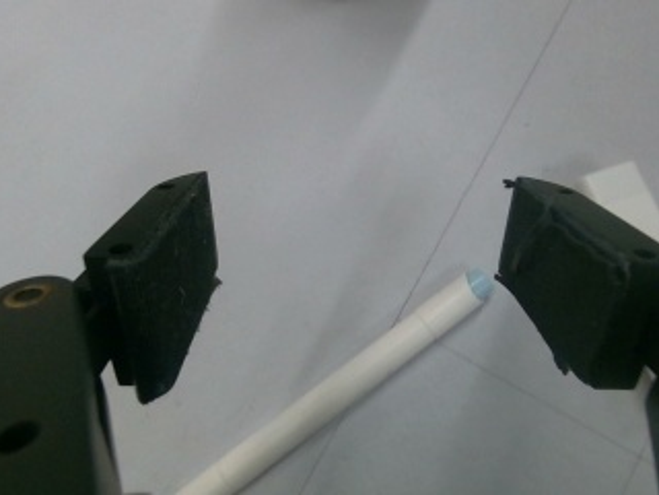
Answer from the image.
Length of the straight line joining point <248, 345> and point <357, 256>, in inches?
~2.2 inches.
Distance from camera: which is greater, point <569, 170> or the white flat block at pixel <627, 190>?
Point <569, 170>.
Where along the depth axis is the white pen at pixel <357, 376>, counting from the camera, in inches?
~6.4 inches.
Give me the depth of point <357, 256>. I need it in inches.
~7.1 inches.
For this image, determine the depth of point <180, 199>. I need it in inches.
~3.8 inches.
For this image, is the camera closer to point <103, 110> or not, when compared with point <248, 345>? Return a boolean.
False
